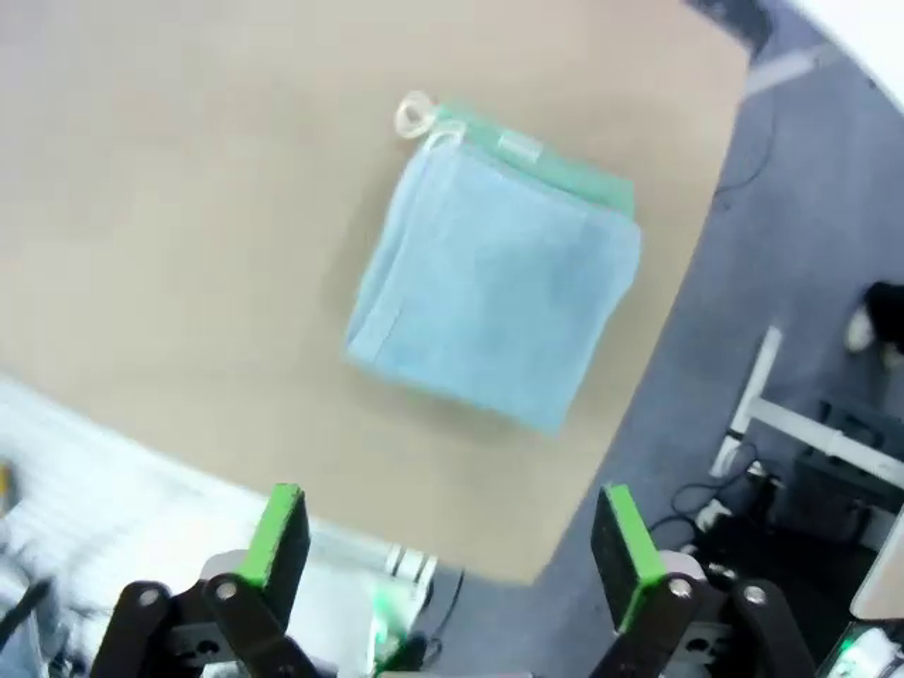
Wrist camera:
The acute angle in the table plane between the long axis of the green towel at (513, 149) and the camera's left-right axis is 22°.
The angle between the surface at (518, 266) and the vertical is 86°.
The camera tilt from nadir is 11°.
